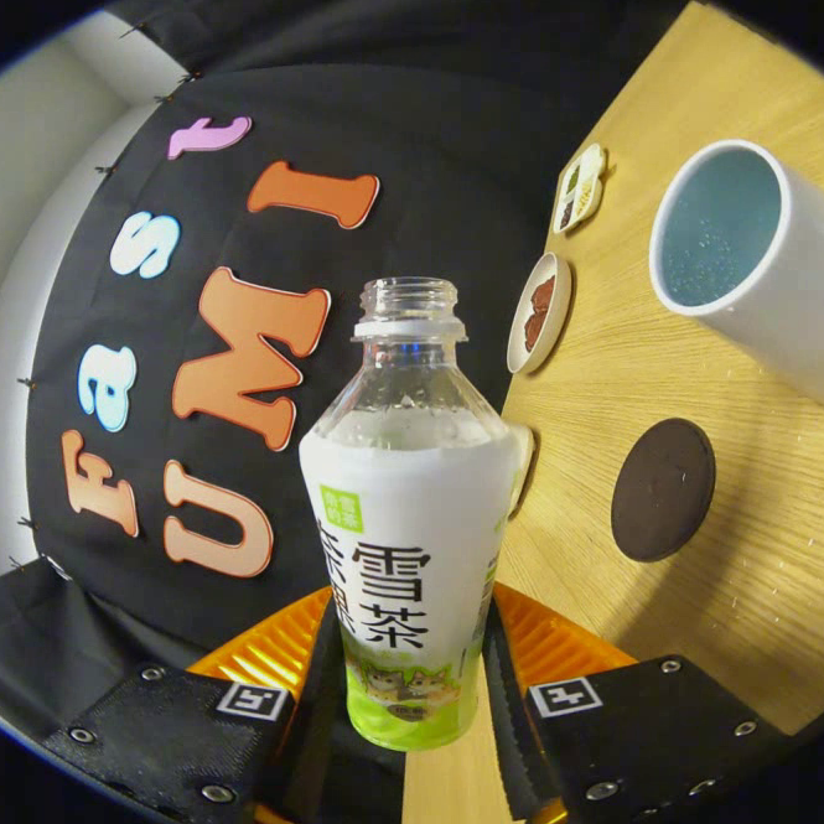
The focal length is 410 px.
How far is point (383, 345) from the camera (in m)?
0.100
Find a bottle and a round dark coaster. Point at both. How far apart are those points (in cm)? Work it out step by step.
Bottle: at (409, 452), depth ≈ 8.6 cm
Round dark coaster: at (663, 493), depth ≈ 19.5 cm
Gap across the image ≈ 14.9 cm
Depth gap = 19.5 − 8.6 = 10.9 cm
Distance = √(gap across the image² + depth gap²) = √(14.9² + 10.9²) = 18.5 cm
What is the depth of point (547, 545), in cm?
32.1
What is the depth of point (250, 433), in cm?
76.0
